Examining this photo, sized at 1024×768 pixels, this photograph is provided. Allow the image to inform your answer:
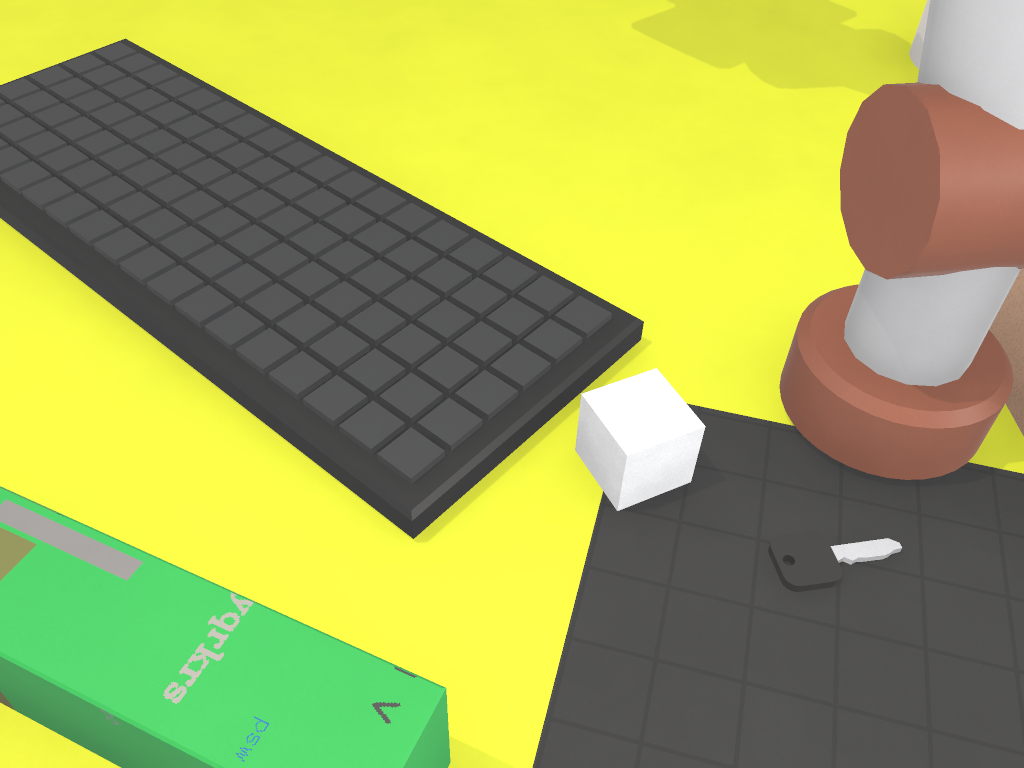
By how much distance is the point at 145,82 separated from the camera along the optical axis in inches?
19.06

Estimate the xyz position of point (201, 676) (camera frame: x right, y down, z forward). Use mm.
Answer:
(-75, 70, 222)

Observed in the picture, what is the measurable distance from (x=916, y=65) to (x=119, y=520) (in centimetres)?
50.4

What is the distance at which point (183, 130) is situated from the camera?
45.0cm

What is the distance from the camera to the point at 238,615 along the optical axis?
234 millimetres

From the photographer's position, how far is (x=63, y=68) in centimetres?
49.7

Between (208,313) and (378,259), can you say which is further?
(378,259)

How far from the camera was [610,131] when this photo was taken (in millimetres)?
492

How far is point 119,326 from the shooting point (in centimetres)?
37.6

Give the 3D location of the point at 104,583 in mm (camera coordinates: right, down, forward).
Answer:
(-106, 52, 240)

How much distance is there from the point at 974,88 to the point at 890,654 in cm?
16.6

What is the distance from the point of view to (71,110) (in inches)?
18.13

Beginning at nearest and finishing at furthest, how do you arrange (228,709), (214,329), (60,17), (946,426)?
(228,709) → (946,426) → (214,329) → (60,17)

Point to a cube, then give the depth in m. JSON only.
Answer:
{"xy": [638, 438], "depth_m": 0.299}

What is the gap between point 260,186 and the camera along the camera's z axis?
0.42 metres

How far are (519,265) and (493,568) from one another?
137 mm

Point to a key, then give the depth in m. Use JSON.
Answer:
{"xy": [821, 558], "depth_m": 0.301}

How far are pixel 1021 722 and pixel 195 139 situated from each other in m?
0.41

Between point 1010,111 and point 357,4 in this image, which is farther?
point 357,4
